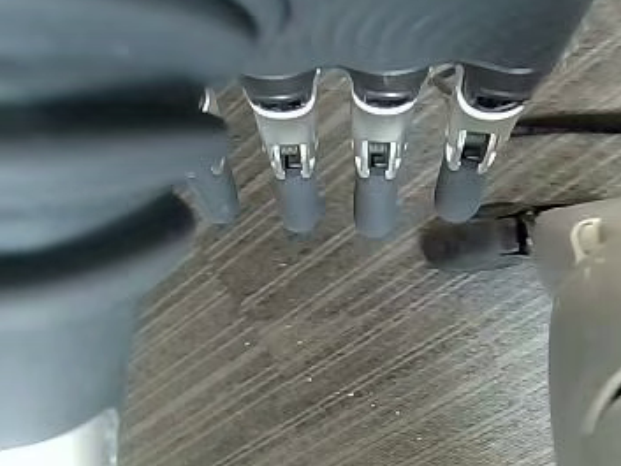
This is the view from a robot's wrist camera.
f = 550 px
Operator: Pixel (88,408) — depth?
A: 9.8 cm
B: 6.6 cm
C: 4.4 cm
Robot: B: 6.6 cm
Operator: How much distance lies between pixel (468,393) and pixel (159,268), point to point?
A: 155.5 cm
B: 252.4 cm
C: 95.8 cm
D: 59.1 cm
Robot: D: 59.1 cm
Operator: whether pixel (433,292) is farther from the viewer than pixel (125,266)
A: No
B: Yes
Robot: B: Yes
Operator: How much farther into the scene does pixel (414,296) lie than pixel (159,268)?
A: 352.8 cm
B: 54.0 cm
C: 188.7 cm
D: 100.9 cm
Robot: B: 54.0 cm
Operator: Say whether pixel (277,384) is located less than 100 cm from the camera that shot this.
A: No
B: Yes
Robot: B: Yes
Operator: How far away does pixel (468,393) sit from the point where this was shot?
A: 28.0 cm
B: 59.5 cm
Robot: B: 59.5 cm
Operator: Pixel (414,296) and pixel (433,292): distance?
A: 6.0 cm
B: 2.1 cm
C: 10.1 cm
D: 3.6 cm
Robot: B: 2.1 cm
